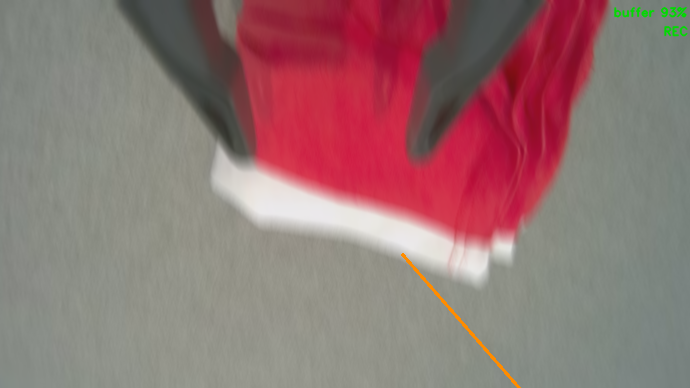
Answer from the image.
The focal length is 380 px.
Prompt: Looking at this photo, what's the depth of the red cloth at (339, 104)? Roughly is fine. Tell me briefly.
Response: It's 152 millimeters away.

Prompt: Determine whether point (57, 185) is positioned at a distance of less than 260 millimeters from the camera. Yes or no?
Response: yes

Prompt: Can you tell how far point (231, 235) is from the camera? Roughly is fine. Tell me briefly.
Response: That's 211 millimeters.

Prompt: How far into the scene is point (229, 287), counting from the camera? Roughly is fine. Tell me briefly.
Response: It's 223 millimeters away.

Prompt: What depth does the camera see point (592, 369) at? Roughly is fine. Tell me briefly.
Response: The depth is 273 millimeters.

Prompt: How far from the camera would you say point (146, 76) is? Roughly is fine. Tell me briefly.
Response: I'd say 180 millimeters.

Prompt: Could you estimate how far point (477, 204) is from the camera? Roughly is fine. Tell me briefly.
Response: Estimated at 170 millimeters.

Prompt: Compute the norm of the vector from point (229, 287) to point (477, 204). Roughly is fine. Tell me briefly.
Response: approx 146 millimeters

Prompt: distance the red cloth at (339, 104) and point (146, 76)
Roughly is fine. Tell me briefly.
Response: I'd say 100 millimeters.

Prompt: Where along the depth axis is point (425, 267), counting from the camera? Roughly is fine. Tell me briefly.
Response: 229 millimeters from the camera.

